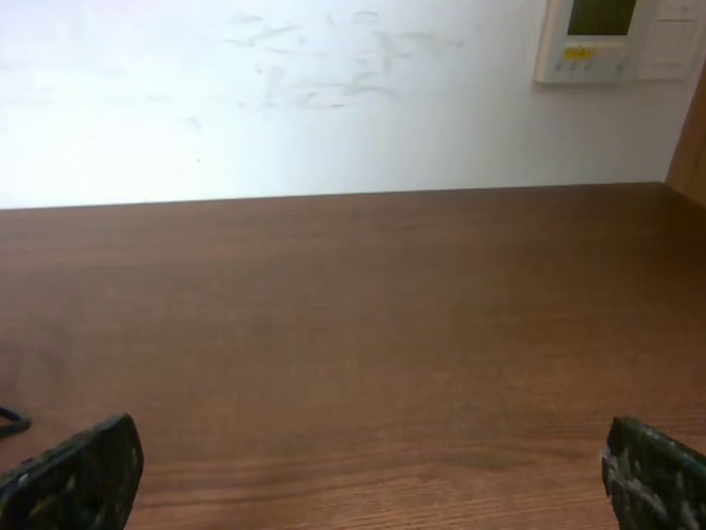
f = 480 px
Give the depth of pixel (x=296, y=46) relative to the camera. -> About 54.2cm.
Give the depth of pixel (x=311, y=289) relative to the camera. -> About 44.9cm.
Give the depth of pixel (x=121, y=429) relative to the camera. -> About 9.0cm.
